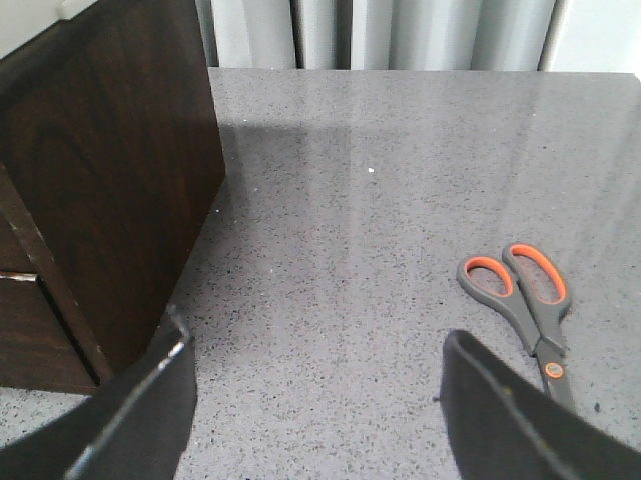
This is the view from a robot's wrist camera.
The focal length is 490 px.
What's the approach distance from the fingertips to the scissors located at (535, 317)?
204 mm
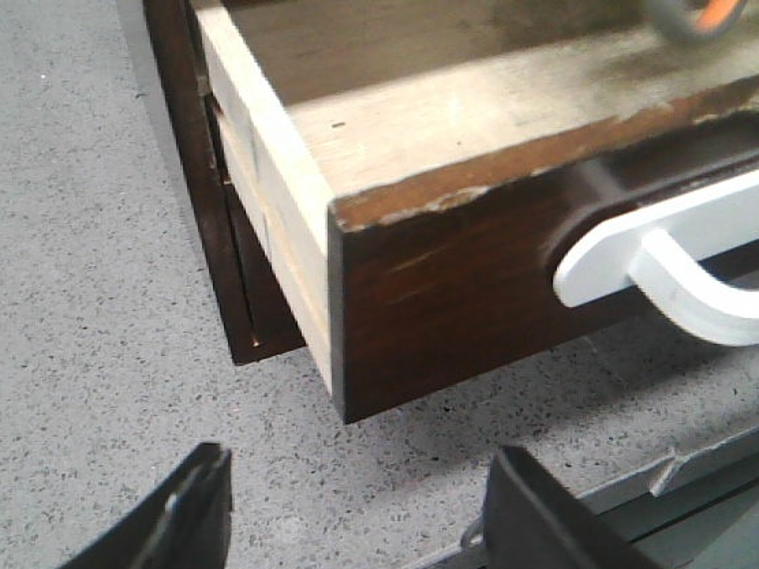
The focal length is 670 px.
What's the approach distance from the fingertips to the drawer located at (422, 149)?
175 mm
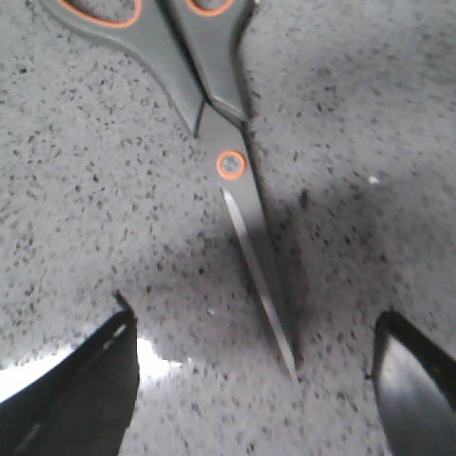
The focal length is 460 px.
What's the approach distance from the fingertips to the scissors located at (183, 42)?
90 mm
